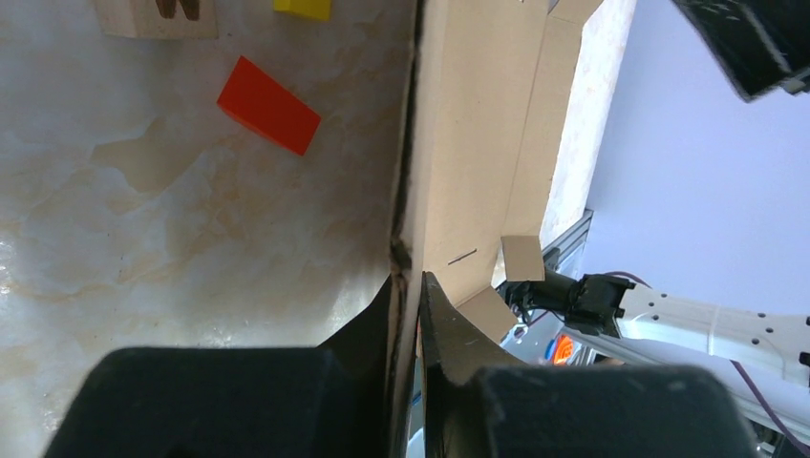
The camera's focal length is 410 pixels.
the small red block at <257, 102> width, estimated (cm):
2.5
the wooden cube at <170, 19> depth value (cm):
14.1
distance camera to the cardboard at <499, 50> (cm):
37.5
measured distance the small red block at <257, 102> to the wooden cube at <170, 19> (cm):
5.4
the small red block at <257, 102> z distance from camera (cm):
19.1
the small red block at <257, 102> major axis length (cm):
5.2
